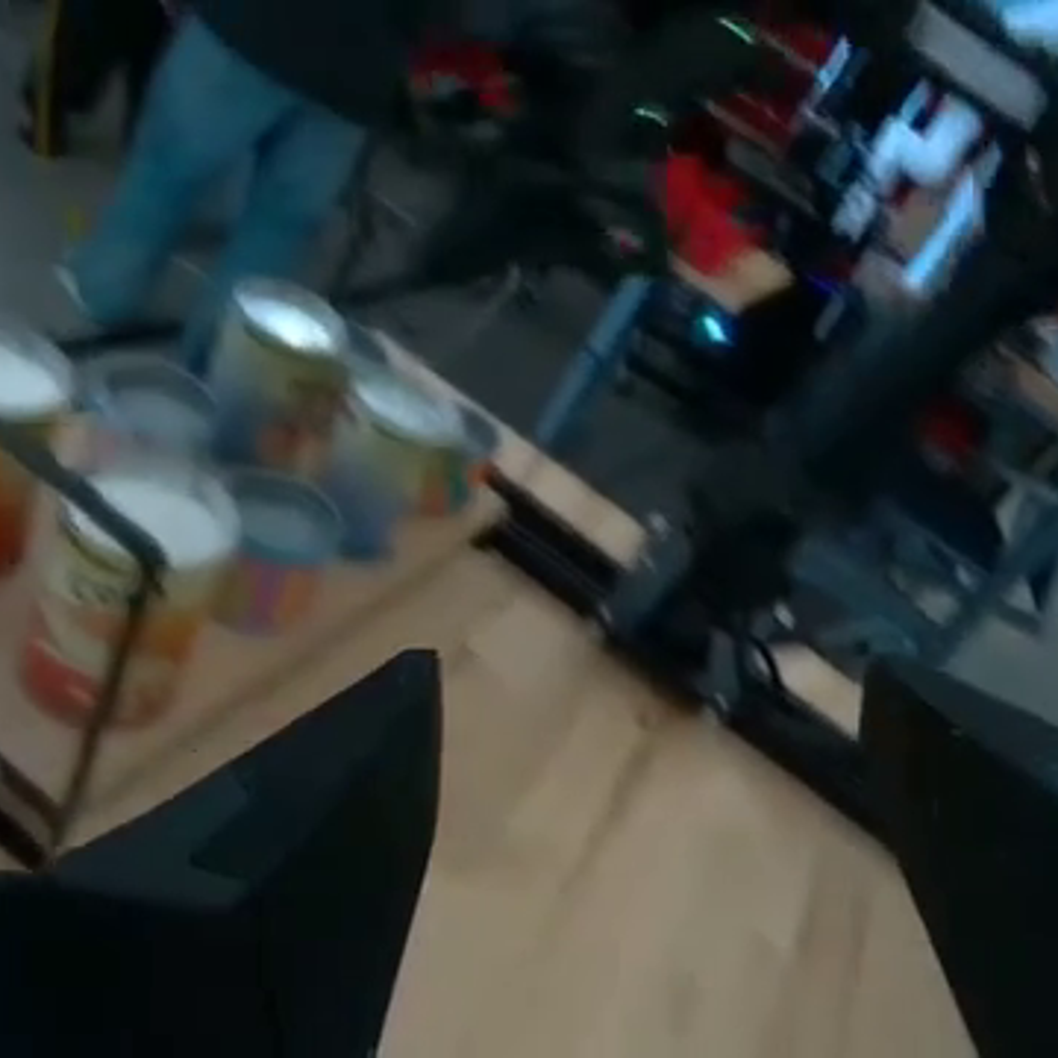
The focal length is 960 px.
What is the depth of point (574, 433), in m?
3.069
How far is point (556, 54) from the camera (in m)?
0.416
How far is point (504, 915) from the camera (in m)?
0.493
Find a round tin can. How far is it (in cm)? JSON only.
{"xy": [289, 515], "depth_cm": 49.6}
